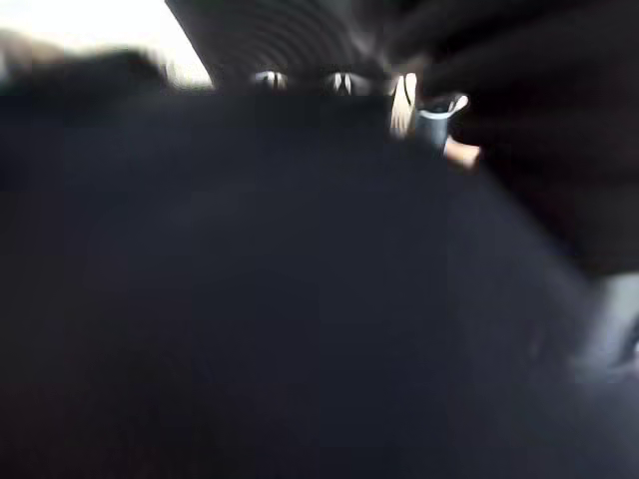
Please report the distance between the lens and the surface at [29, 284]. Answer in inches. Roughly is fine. about 3 in
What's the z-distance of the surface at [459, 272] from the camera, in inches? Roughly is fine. about 4 in
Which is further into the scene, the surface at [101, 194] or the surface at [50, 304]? the surface at [101, 194]
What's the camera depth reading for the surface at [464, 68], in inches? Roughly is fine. about 4 in
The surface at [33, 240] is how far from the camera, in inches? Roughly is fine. about 4 in
